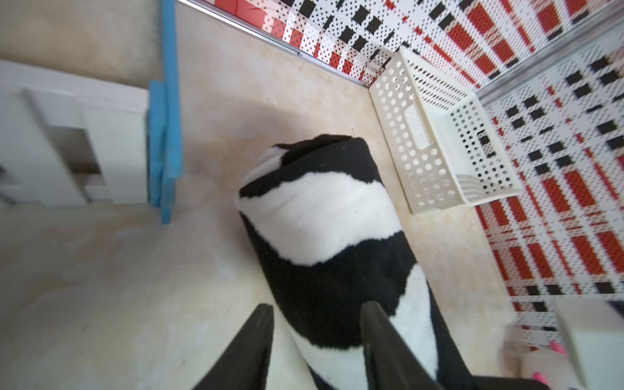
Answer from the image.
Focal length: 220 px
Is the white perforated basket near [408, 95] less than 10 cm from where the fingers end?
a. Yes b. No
b
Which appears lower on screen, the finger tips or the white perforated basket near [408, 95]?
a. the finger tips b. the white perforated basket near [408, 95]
a
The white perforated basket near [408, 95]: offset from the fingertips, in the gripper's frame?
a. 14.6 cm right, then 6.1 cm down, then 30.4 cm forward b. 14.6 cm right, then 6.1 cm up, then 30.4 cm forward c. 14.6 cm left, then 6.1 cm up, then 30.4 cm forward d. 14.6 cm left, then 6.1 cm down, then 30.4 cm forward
b
